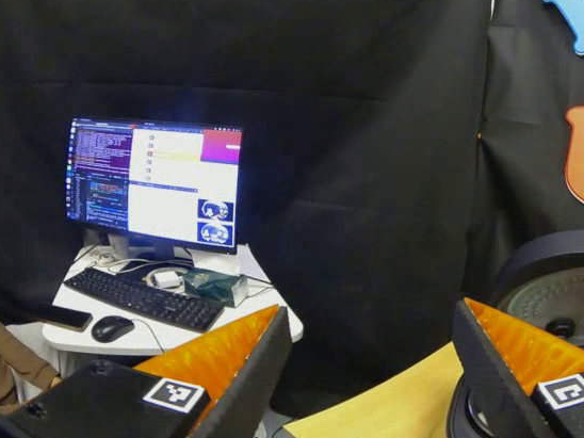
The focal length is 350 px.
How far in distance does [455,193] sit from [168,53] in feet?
3.07

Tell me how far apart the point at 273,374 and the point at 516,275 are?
0.27m

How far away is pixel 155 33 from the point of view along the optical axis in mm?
662

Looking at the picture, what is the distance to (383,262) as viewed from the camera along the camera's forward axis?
99.0cm

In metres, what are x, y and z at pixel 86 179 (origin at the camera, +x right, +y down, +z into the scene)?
(-0.439, -0.068, 0.614)

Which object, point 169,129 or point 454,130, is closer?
point 169,129

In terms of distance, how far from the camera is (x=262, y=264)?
0.99 metres

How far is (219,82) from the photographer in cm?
75.6

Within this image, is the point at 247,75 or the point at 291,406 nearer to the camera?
the point at 247,75

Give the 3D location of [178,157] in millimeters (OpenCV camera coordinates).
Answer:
(-225, -125, 624)

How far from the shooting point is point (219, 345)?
0.12 m

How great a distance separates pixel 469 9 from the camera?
2.547 feet

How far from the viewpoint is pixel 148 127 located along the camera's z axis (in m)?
0.60

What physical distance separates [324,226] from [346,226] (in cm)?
6.4

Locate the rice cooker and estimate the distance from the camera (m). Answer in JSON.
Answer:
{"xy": [550, 304], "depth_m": 0.288}

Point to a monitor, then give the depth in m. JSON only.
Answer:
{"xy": [153, 185], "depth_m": 0.634}

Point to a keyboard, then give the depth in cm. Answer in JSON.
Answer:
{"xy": [145, 298], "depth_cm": 61.5}

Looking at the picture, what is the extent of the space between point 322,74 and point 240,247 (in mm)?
600

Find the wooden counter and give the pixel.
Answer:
(379, 431)

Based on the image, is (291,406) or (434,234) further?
(291,406)

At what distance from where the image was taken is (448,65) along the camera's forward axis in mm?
838
